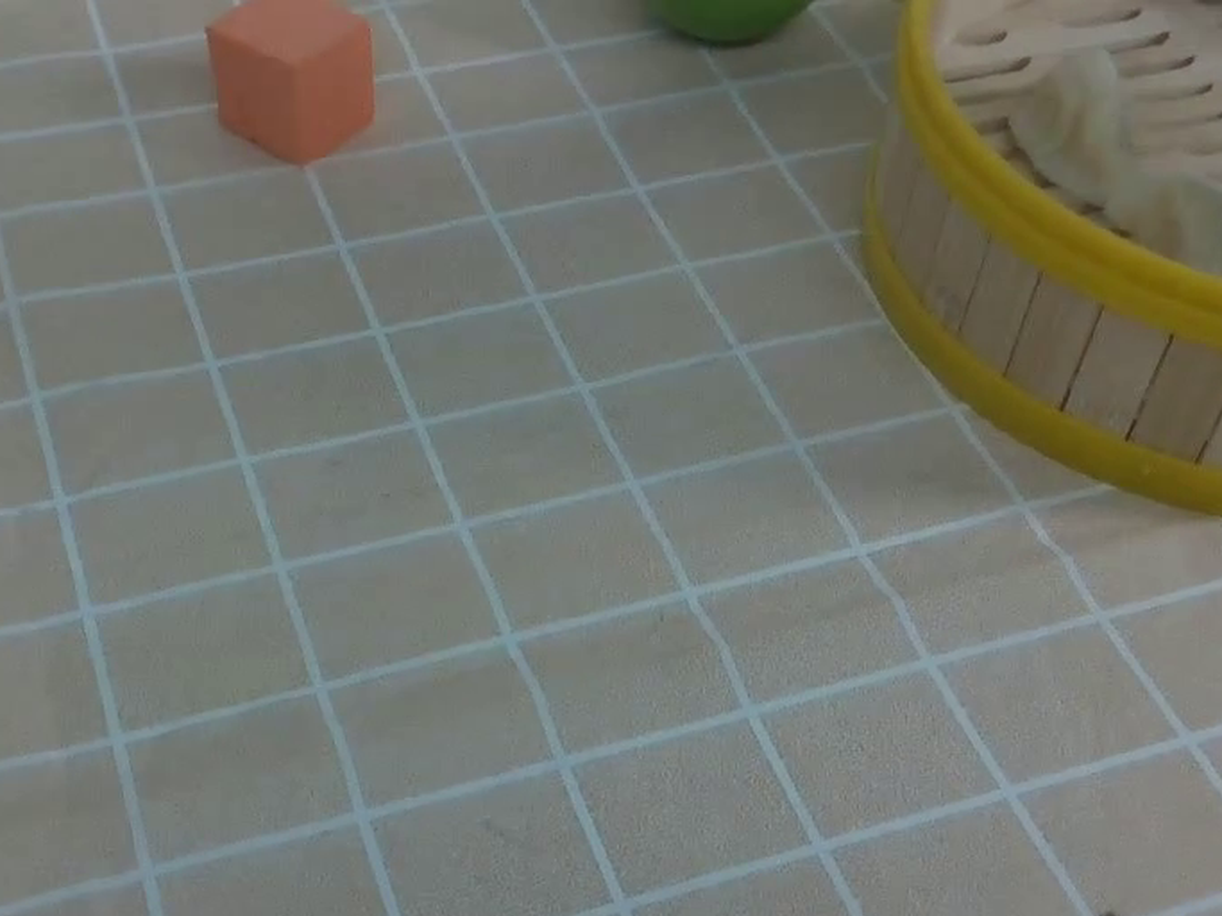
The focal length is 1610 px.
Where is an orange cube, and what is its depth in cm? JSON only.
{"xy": [269, 86], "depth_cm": 48.8}
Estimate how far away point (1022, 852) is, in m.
0.362
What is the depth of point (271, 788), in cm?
36.2
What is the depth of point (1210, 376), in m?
0.391
